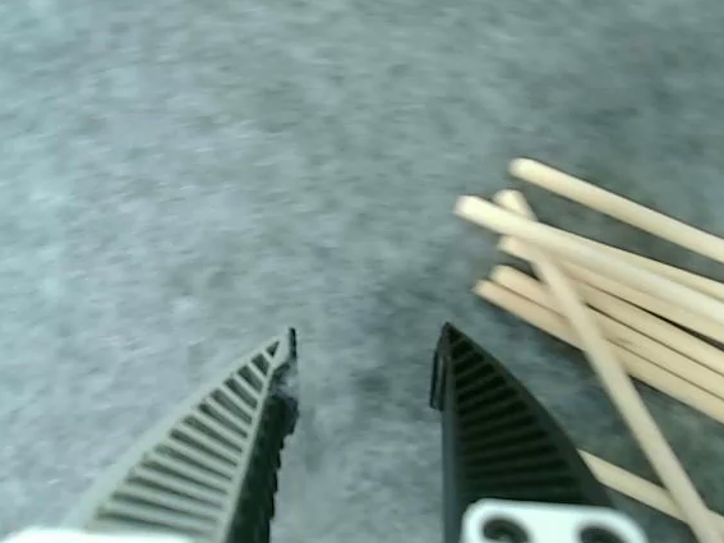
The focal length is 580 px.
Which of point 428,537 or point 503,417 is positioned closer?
point 503,417

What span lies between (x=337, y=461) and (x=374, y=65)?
0.10 m

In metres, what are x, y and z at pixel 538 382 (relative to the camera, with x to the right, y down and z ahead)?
(0.045, 0.029, 0.150)

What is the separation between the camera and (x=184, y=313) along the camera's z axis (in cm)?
14.9

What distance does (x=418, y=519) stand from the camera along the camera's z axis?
0.499 feet

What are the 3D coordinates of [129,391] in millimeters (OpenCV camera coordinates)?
(-60, 31, 150)

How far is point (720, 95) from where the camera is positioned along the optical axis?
146 millimetres

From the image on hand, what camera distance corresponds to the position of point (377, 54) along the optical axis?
14.3 centimetres

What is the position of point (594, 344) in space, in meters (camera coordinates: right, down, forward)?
(0.055, 0.017, 0.140)

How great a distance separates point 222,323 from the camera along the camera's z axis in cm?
14.9

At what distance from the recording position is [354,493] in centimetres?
15.3

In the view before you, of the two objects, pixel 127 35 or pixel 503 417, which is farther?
pixel 127 35

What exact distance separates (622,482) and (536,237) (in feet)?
0.22

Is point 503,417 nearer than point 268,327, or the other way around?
point 503,417

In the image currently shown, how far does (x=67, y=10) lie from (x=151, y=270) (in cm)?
6.8

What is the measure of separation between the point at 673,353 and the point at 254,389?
103 mm

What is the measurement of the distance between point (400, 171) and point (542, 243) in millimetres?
39

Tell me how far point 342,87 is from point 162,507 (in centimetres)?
10.3

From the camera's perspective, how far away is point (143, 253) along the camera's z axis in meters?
0.15

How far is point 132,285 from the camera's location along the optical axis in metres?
0.15

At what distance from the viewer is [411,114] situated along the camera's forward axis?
145mm
